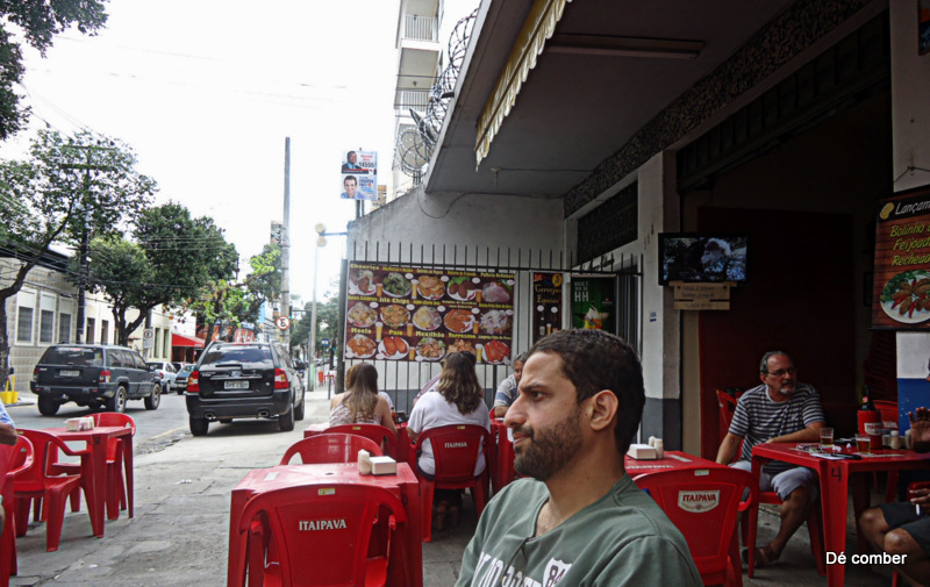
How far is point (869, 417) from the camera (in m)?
3.824
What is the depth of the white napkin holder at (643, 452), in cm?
374.0
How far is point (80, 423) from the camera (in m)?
5.188
